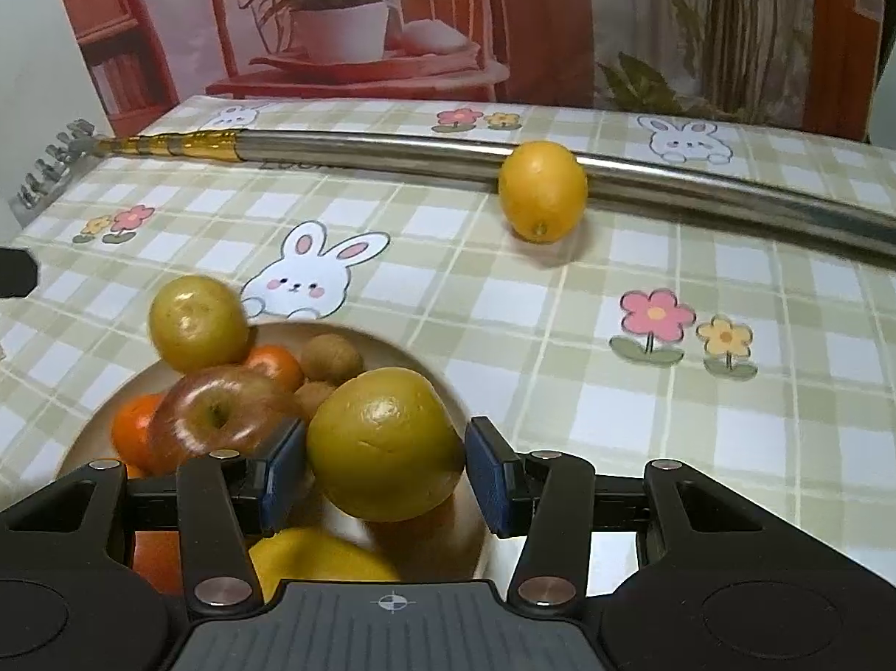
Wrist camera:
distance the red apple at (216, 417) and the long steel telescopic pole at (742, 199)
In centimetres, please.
31.7 centimetres
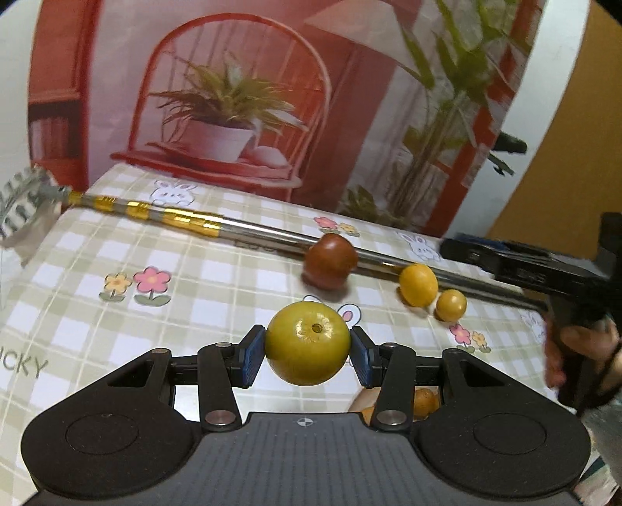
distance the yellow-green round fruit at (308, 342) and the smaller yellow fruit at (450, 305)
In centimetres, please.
30.2 centimetres
